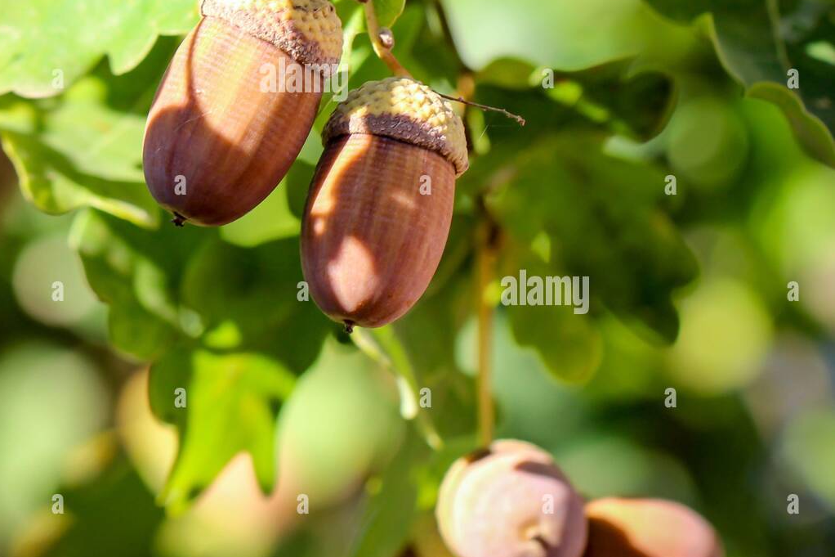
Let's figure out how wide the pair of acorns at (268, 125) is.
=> Looks like 3.9 cm.
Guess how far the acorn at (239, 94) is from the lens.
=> Somewhere near 21.6 cm.
